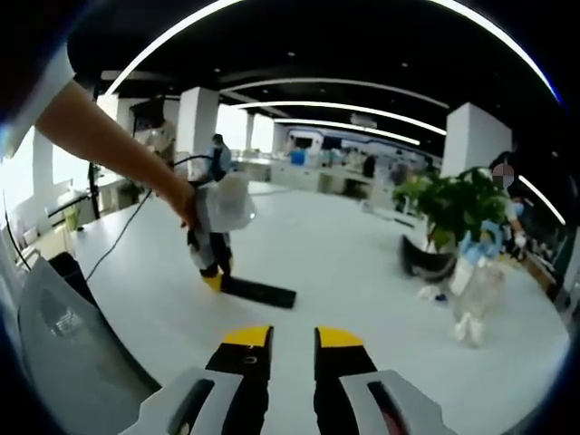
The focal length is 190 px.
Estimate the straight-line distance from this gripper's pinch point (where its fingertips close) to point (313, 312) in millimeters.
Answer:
190

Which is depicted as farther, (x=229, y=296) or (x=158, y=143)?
(x=158, y=143)

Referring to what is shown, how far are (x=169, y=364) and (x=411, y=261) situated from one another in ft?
1.781

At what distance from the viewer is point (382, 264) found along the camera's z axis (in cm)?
46.2

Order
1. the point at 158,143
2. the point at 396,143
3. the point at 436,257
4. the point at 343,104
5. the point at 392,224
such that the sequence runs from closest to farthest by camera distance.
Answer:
1. the point at 436,257
2. the point at 392,224
3. the point at 158,143
4. the point at 343,104
5. the point at 396,143

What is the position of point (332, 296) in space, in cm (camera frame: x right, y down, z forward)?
(7.8, 11.6, 34.0)

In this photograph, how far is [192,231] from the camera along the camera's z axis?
247 millimetres

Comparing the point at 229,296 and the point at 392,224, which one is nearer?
the point at 229,296

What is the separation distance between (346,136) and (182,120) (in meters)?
4.243

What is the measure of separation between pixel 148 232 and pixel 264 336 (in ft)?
1.898

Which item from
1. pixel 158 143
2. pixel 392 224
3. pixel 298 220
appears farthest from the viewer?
pixel 158 143

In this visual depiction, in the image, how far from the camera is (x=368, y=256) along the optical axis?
0.497 metres

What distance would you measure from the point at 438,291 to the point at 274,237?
456mm

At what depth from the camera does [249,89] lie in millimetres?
3530

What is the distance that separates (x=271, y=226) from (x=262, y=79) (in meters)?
3.992

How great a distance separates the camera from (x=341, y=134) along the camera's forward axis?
4.758m

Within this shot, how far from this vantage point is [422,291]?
346mm

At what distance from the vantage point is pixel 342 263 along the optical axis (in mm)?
451

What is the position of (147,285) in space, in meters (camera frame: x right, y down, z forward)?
(-0.278, 0.100, 0.288)

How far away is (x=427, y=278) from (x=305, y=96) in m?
4.854

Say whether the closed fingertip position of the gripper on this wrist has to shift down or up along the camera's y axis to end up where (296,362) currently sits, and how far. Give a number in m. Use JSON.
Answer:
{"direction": "down", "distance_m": 0.113}

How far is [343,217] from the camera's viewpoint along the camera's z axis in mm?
765

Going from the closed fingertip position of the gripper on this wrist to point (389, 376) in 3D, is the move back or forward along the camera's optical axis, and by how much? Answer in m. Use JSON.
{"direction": "back", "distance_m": 0.076}

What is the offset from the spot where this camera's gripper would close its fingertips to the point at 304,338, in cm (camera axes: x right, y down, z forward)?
(0.8, 9.6, 12.3)

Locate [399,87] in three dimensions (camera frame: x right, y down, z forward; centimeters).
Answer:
(193.4, -262.4, 223.9)

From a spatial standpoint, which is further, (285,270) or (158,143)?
(158,143)

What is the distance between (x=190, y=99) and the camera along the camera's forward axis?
115.88 inches
